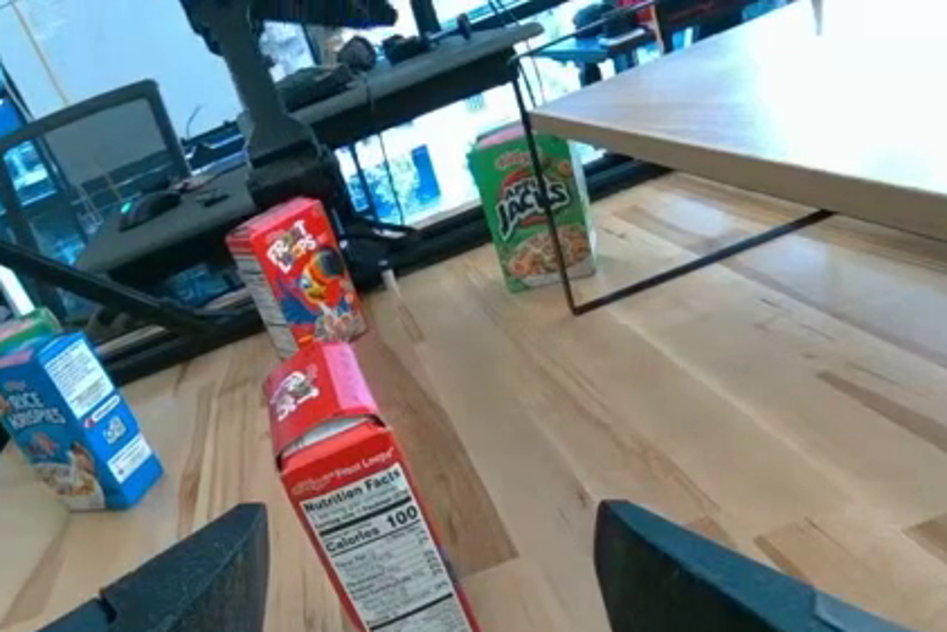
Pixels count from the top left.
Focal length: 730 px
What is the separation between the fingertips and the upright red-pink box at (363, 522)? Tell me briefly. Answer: I'd put it at 139 mm.
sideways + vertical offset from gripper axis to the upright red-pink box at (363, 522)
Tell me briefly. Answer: It's 14 mm left and 67 mm down.
